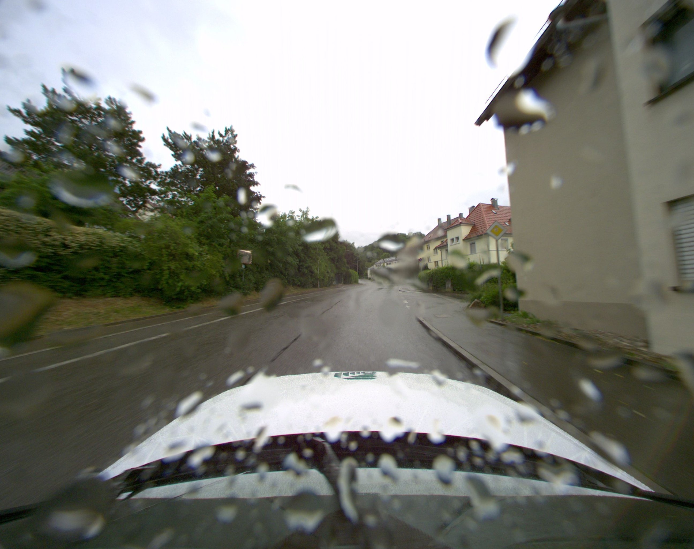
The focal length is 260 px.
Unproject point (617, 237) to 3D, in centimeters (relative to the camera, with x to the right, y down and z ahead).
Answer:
(501, -65, 490)

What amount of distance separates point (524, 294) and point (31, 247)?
1420 cm

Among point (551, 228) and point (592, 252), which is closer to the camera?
point (592, 252)

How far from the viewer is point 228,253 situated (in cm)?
1579

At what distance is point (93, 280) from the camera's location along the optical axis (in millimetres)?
9458

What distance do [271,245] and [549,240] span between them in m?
19.0

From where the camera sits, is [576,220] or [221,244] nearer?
[576,220]

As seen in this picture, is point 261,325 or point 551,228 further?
point 261,325

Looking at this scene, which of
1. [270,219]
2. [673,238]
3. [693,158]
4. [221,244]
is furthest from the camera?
[270,219]

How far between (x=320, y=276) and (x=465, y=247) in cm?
1839

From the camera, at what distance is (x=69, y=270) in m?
8.60

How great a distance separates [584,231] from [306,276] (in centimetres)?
2577

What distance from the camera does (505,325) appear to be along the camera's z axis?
6.77m

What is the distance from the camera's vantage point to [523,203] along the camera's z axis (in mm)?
7365

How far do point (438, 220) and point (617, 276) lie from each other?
5883 cm

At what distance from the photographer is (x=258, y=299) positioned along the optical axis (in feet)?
58.8

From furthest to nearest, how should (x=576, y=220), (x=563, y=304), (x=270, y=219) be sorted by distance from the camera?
(x=270, y=219)
(x=563, y=304)
(x=576, y=220)

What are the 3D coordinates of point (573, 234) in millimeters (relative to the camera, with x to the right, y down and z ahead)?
(4973, -841, 5839)

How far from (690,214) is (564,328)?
3.01 metres

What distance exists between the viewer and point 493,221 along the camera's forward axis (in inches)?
288

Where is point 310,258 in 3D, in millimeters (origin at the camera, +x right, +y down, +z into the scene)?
(-4600, -1629, 29188)

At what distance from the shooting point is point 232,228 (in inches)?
624

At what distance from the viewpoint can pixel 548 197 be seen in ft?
21.3
